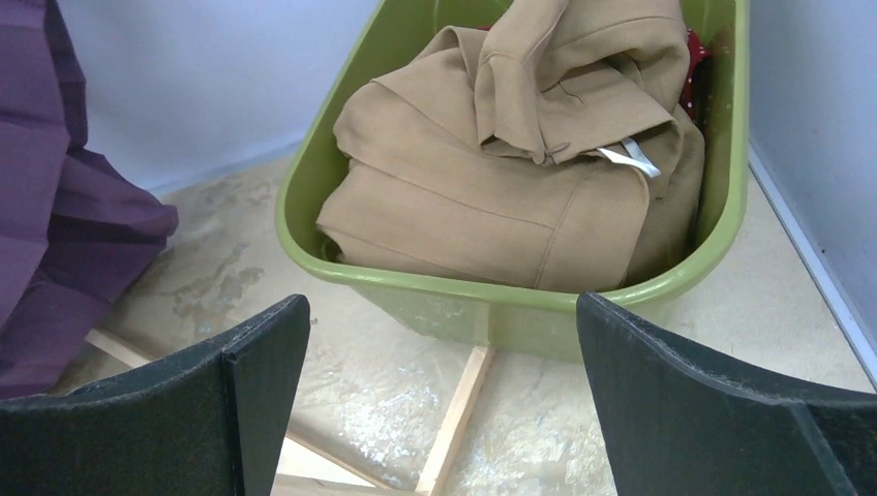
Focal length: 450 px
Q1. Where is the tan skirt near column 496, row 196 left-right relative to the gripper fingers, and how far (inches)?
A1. 1.2 inches right

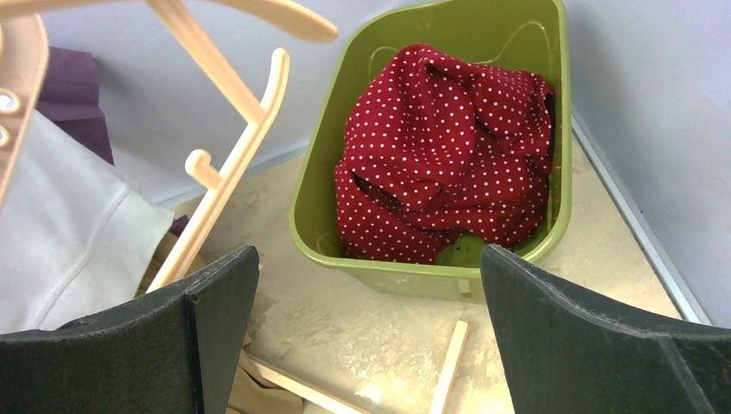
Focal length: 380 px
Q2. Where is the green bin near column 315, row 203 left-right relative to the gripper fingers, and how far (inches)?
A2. 2.6 inches left

